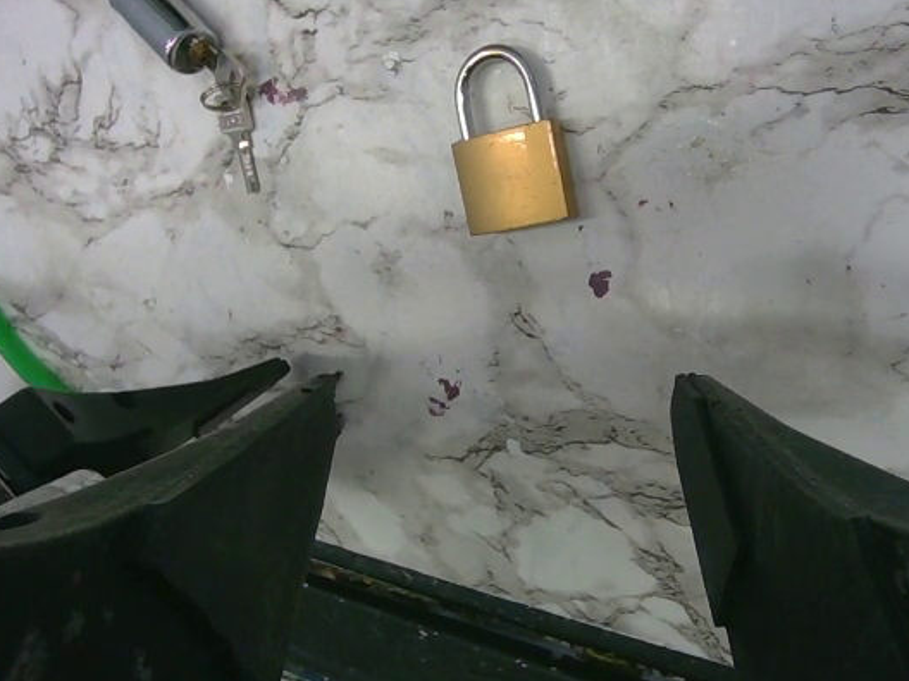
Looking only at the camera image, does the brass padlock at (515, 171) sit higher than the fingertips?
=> yes
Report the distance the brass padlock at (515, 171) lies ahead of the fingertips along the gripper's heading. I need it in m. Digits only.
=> 0.085
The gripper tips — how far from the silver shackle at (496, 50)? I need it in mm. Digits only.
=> 113
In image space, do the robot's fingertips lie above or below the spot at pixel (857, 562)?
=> above
